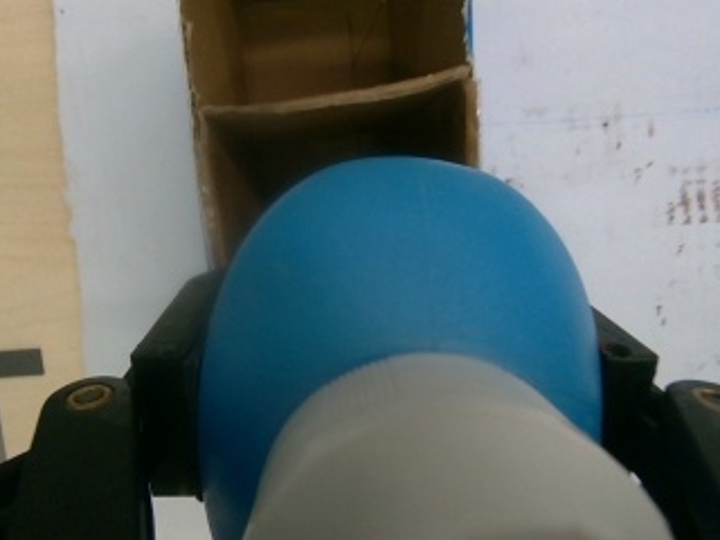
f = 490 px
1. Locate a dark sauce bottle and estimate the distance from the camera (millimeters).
No dark sauce bottle in view, so I can't say.
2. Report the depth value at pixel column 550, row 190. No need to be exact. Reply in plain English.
Approximately 351 mm.
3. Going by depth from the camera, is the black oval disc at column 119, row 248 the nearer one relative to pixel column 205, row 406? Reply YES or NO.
I don't see a black oval disc.
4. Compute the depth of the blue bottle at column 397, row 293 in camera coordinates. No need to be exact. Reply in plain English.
It's about 71 mm away.
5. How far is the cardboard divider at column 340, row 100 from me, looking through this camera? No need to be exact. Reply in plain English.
It's 174 mm away.
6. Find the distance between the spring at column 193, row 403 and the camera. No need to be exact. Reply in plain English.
The camera can't see the spring from here.
